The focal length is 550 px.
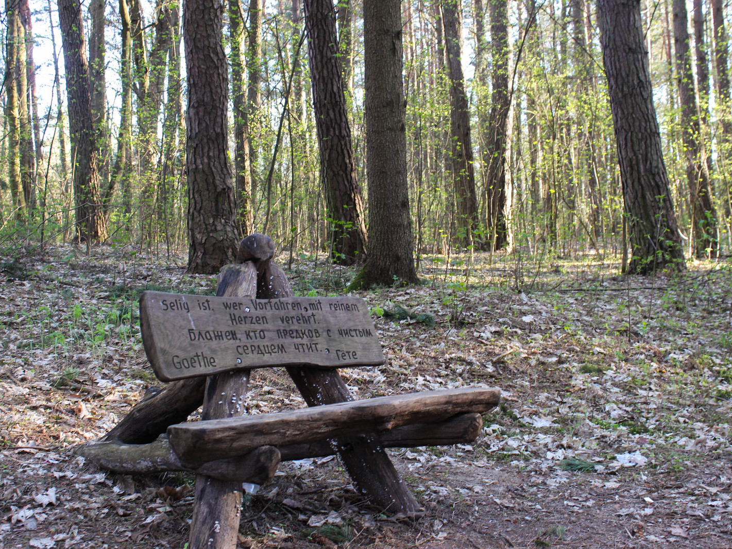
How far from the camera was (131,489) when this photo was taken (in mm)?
3057

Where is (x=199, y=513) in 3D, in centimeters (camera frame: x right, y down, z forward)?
(-73, 104, 239)

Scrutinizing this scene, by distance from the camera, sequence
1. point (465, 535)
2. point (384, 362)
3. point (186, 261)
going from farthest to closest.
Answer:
point (186, 261) > point (384, 362) > point (465, 535)

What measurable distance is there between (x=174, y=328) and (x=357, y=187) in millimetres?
6832

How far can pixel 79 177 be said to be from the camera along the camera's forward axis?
477 inches

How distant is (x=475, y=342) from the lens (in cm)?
603

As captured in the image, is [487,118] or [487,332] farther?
[487,118]

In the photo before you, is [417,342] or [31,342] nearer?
[31,342]

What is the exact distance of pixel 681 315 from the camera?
7.19 metres

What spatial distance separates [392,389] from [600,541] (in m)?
2.38

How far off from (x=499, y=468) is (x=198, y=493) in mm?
2260

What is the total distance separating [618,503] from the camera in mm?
3318

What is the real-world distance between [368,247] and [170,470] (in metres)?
6.00

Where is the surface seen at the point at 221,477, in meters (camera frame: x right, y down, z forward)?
(-0.62, 0.87, 2.36)

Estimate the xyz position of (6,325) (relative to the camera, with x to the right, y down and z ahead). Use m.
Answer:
(-3.69, 0.53, 5.62)

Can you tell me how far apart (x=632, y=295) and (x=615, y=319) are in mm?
1169

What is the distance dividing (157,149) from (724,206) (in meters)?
13.3

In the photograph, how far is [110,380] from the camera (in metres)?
4.65

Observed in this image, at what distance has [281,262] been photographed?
373 inches

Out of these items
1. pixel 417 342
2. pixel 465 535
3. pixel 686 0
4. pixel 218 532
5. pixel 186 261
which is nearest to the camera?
pixel 218 532

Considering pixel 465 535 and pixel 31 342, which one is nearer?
pixel 465 535

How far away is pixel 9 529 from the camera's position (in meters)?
2.58

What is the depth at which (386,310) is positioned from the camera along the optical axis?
6672 mm
